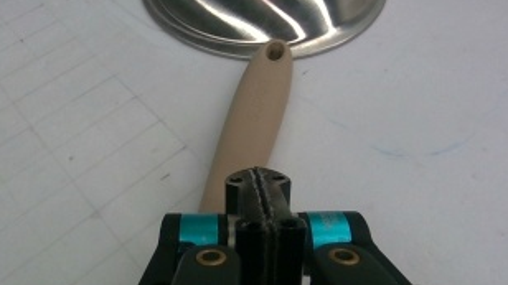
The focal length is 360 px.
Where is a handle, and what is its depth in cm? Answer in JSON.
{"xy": [254, 116], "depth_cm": 15.2}
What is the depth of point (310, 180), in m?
0.149
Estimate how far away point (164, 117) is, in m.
0.167
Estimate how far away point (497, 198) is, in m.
0.143
